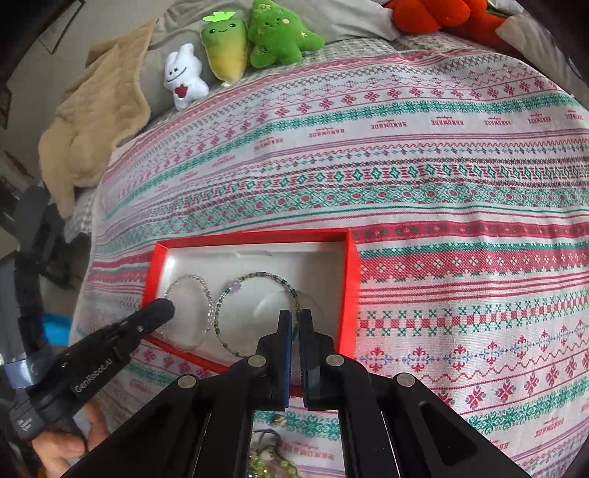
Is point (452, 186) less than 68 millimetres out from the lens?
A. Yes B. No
B. No
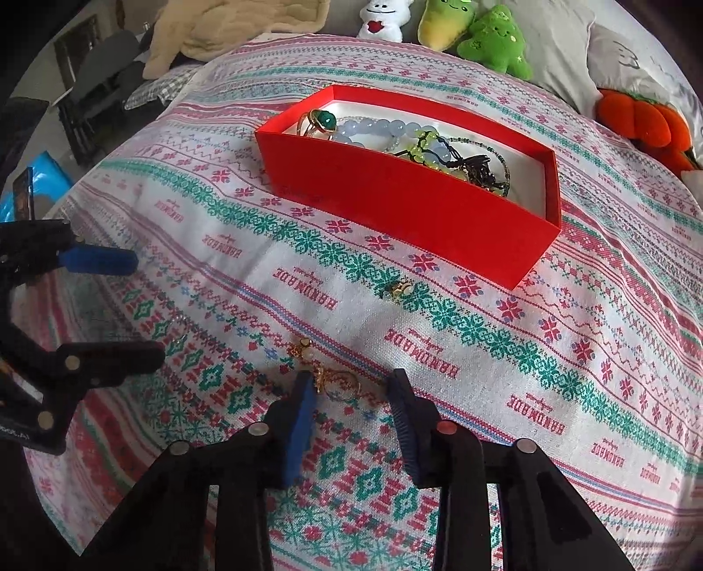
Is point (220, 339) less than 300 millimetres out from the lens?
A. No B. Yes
B. Yes
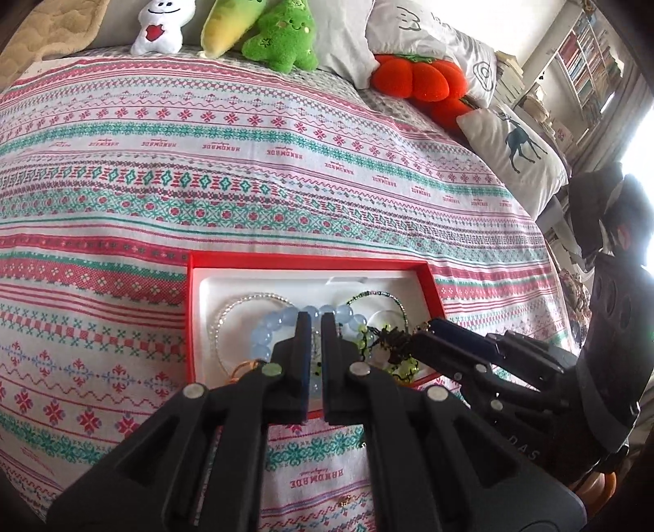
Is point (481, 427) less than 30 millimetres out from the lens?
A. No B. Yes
A. No
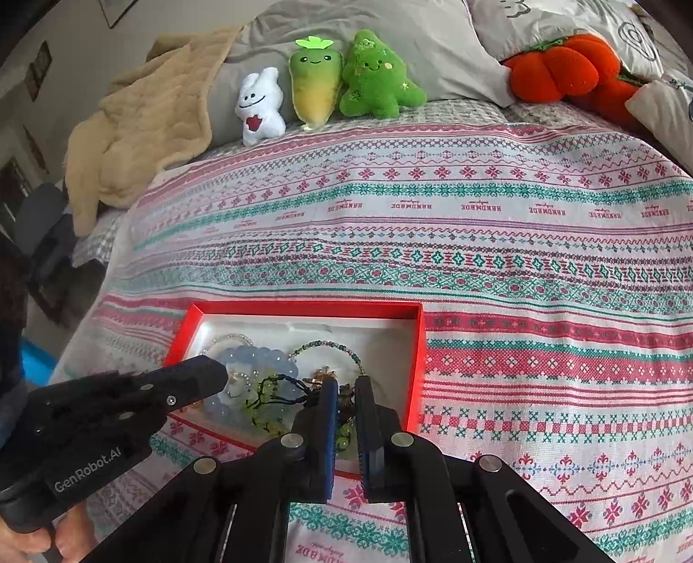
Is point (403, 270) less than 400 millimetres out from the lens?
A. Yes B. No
A. Yes
